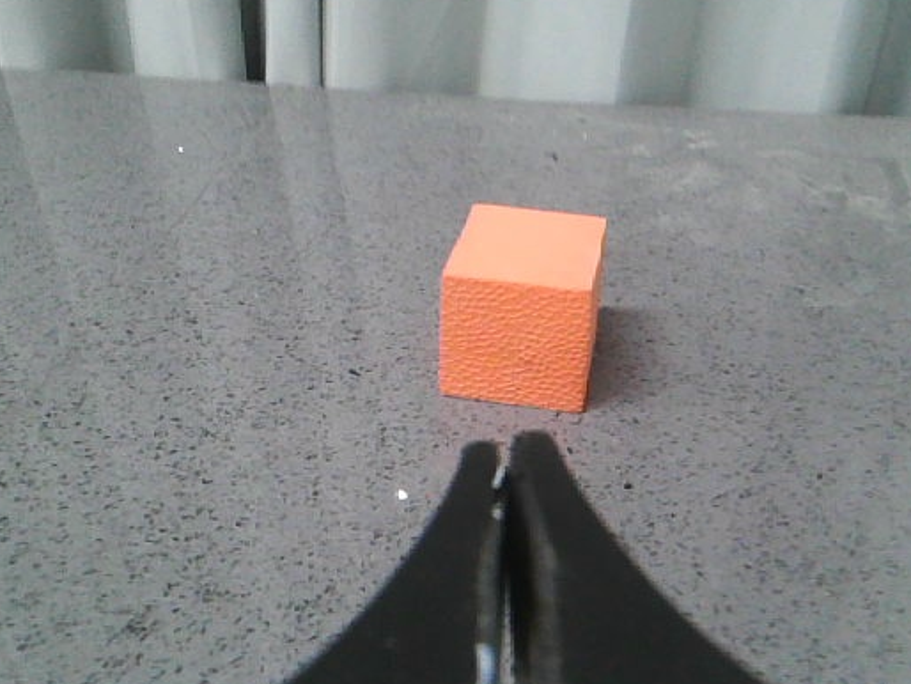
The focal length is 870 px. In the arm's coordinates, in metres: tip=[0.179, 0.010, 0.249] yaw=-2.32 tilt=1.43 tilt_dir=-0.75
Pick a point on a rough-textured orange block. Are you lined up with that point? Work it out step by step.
Rough-textured orange block: pixel (520, 298)
Spot straight below the gripper: below the picture
Offset right in the picture: about 0.002 m
Offset up in the picture: about 0.199 m
Picture right, in the arm's axes = (cos(yaw), sin(yaw)) = (cos(-2.32), sin(-2.32)) = (-0.681, -0.732)
Picture up, in the arm's axes = (-sin(yaw), cos(yaw)) = (0.732, -0.681)
Move = offset right * picture right + offset up * picture up = 0.002 * (-0.681, -0.732) + 0.199 * (0.732, -0.681) = (0.144, -0.137) m
Target = tip + move = (0.179, 0.010) + (0.144, -0.137) = (0.323, -0.127) m
Length of the move = sqrt(0.144^2 + (-0.137)^2) = 0.199 m
Lined up (within 0.02 m)? 0.199 >= 0.02, so no
